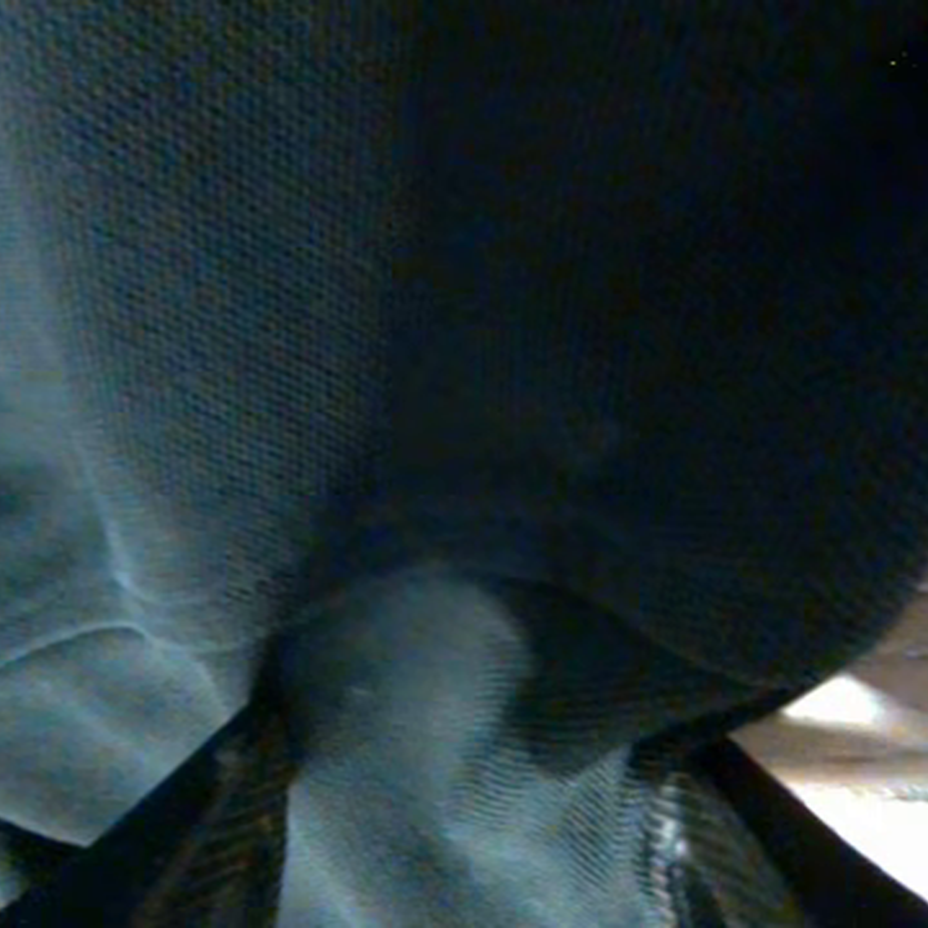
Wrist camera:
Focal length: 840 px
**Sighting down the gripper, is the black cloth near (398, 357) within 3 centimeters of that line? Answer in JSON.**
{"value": false}

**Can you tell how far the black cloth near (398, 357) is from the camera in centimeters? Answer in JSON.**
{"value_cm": 7.5}

